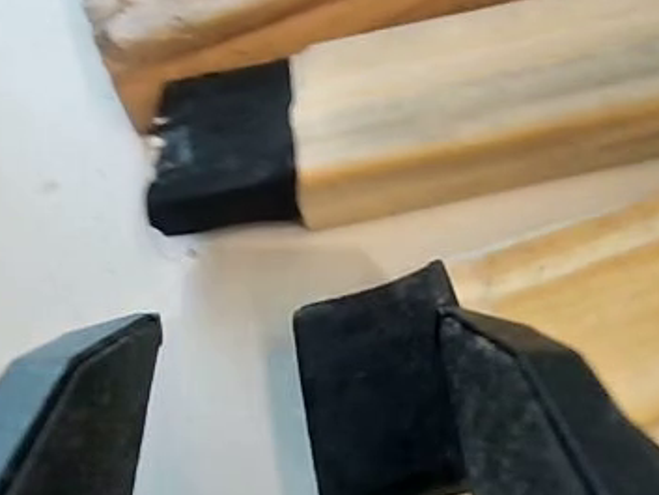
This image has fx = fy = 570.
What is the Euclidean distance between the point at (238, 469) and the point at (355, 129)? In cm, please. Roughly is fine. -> 7 centimeters
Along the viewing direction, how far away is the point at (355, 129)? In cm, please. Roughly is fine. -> 11 centimeters
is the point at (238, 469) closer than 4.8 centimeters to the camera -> nope
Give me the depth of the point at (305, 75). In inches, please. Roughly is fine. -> 5 inches
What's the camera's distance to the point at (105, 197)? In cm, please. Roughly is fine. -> 13 centimeters
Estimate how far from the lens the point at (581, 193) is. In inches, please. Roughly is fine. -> 5 inches
